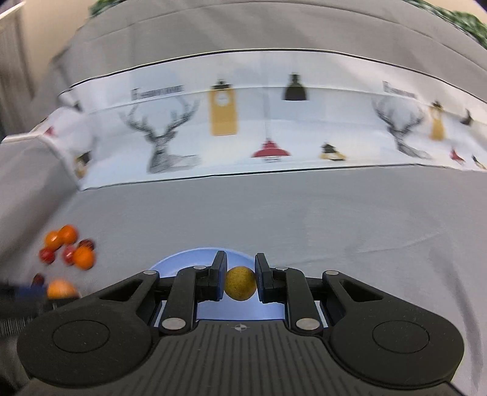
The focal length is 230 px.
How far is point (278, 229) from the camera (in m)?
0.33
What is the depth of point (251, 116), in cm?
48.0
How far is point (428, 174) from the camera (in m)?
0.40
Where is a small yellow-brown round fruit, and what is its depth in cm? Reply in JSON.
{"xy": [239, 283], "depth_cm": 11.6}
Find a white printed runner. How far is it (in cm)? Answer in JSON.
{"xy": [243, 122], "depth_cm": 48.5}
